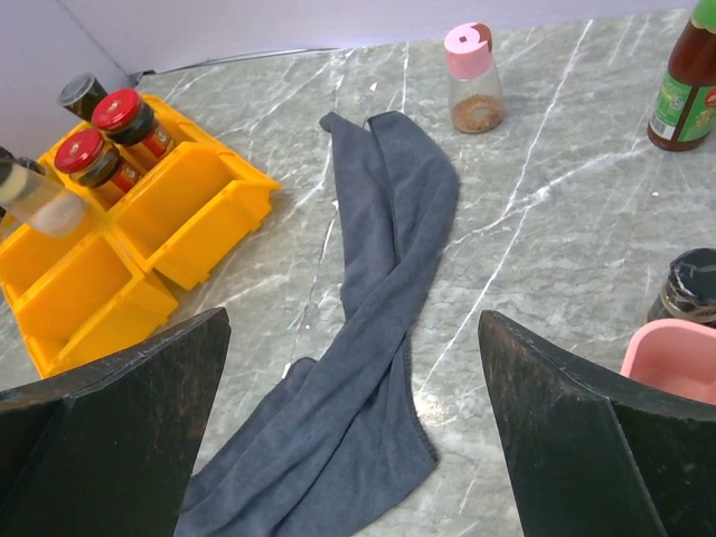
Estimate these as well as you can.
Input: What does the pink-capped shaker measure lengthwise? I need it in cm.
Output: 11.5 cm.
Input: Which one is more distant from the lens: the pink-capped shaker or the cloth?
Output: The pink-capped shaker.
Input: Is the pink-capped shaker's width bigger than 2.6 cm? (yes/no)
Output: Yes.
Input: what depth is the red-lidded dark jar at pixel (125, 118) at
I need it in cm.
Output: 52.6 cm.
